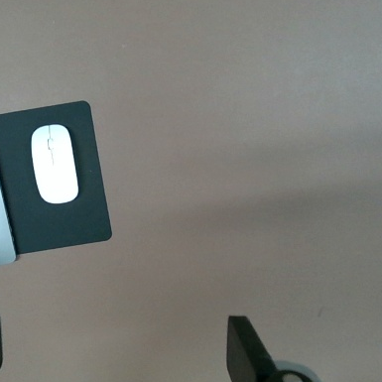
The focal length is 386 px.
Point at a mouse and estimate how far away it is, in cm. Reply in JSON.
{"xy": [56, 163], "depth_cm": 55.4}
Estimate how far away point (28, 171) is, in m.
0.560
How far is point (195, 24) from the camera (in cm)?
53.6
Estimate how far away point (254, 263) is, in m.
0.591
